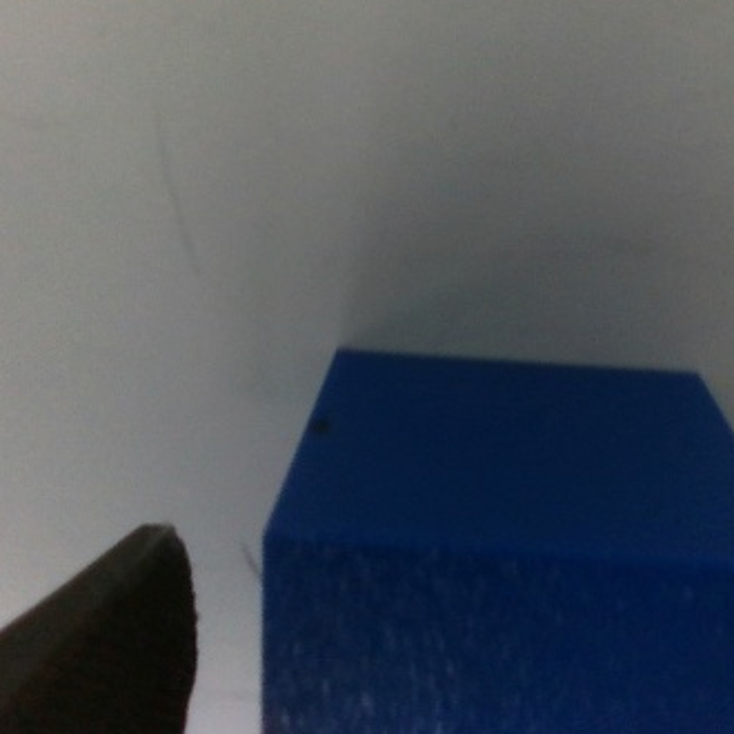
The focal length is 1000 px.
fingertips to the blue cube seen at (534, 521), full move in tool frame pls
The blue cube seen at (534, 521) is 0.2 cm right, 1.7 cm up and 1.1 cm back.
